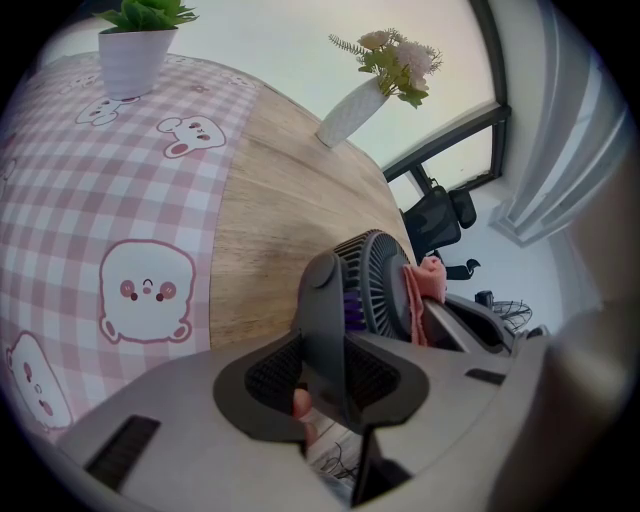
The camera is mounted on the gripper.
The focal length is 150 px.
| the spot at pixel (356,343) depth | 0.078 meters. |
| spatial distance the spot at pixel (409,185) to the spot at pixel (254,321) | 1.575 meters. |
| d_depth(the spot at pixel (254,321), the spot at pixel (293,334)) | 0.026 meters. |
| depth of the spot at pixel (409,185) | 1.201 meters. |
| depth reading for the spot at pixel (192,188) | 0.113 meters. |
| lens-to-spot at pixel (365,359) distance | 0.069 meters. |
